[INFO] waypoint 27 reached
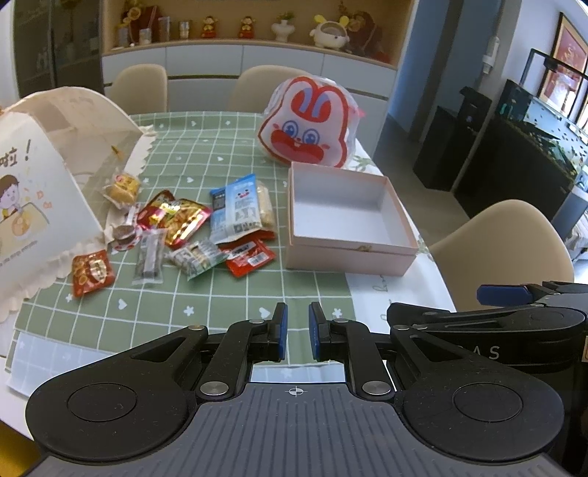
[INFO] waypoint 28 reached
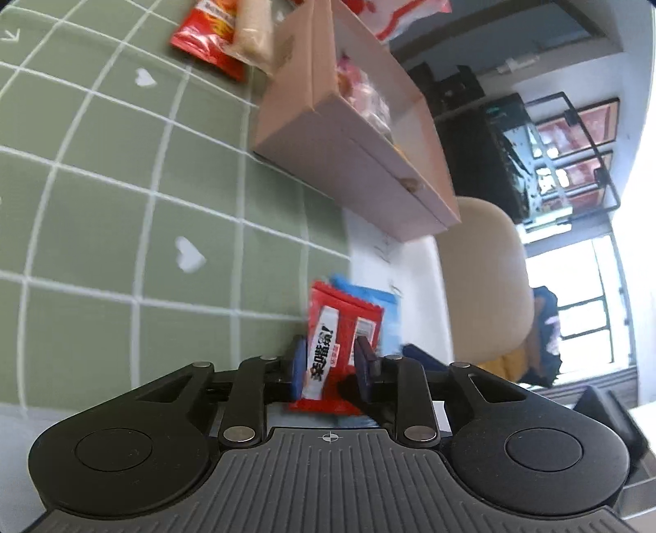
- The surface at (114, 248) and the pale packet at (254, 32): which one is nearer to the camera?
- the surface at (114, 248)
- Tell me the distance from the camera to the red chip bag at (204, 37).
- 15.2 cm
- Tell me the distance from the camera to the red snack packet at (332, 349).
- 14.9 cm
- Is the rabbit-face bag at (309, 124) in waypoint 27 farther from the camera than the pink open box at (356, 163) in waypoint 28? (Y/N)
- Y
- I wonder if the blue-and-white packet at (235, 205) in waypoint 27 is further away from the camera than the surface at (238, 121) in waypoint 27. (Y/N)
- N
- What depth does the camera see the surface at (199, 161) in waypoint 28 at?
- 14.5 cm
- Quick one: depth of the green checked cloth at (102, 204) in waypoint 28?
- 10.1 cm
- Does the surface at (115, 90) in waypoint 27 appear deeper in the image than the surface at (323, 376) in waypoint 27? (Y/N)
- Y
